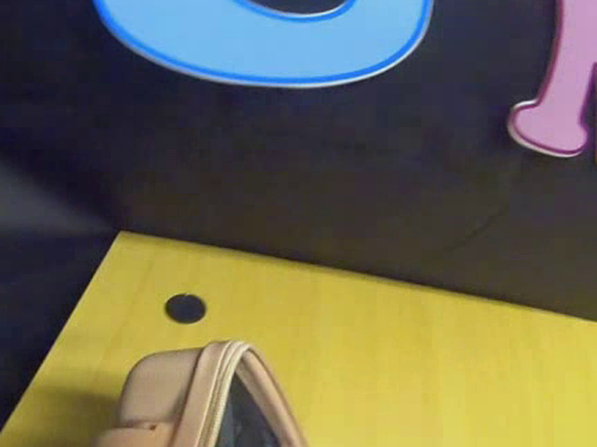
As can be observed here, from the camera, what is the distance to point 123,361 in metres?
0.375

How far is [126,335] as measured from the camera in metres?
0.401

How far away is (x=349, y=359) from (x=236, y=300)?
0.144 meters

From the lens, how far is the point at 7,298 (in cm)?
50.7

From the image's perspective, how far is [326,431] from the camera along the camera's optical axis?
374 millimetres

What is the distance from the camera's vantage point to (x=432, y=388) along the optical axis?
0.448m

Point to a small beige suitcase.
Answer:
(158, 403)

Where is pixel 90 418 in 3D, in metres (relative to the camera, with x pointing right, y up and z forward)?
(-0.168, -0.196, 0.320)

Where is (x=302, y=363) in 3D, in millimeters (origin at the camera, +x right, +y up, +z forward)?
(12, -155, 432)

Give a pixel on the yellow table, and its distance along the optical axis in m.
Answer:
[421,354], 0.480 m

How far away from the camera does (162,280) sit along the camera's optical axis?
47.4 centimetres

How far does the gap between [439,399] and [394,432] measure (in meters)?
0.077

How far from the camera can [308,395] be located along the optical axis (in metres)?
0.402

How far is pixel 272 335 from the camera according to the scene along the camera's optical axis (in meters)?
0.450

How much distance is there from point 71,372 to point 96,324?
68 mm

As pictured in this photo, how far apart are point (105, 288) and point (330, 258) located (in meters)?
0.264
